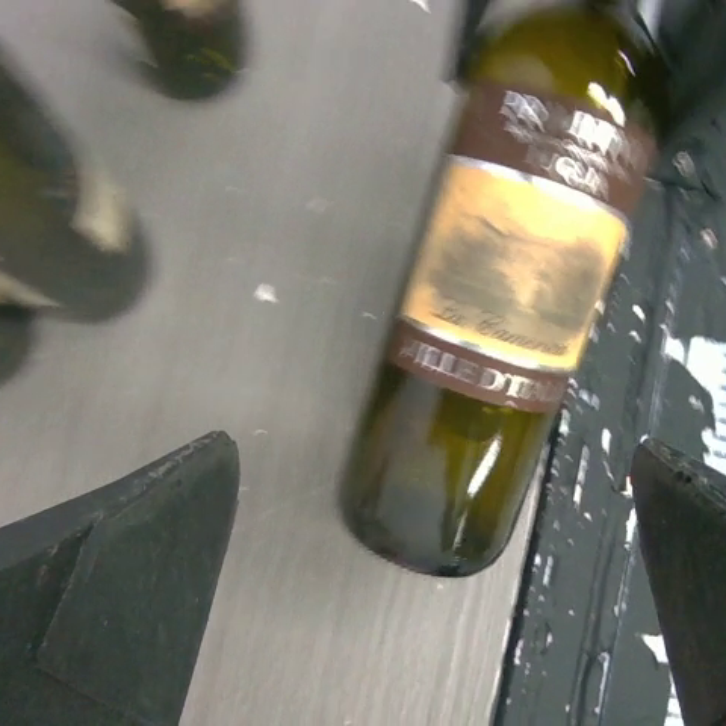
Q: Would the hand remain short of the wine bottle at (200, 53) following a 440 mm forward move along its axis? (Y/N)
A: N
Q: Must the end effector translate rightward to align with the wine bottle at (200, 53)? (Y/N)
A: N
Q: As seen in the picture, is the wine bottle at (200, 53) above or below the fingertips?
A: above
